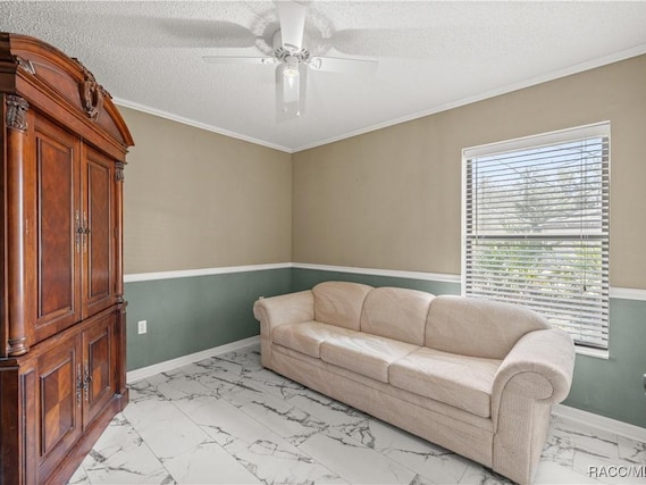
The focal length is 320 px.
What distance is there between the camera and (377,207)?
139 inches

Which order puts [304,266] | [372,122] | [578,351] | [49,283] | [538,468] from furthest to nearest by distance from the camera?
1. [304,266]
2. [372,122]
3. [578,351]
4. [538,468]
5. [49,283]

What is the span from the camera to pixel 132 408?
2.41 meters

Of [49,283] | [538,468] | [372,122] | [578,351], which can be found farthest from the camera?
[372,122]

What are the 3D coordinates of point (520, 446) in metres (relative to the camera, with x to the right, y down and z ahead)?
(1.03, 1.07, 1.73)

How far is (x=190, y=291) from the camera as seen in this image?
330 cm

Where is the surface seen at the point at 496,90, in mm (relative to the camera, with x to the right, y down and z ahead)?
(1411, -1243, 2697)

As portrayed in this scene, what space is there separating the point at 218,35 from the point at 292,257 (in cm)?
292

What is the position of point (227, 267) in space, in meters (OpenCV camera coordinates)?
(-1.11, 0.29, 3.67)

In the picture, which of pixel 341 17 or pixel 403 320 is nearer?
pixel 341 17

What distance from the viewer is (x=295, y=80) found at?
2.16 meters

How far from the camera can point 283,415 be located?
2.39 metres

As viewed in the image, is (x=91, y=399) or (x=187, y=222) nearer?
(x=91, y=399)

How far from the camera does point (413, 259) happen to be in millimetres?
3242

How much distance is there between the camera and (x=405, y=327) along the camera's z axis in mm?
2784

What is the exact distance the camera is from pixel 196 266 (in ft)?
11.1

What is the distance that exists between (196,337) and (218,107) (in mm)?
2346

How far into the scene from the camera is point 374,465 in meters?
1.88

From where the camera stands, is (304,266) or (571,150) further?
(304,266)

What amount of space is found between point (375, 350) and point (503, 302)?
3.75 ft

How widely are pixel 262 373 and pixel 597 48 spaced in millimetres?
3574

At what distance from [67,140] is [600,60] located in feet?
11.2

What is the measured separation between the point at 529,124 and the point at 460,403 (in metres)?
2.14
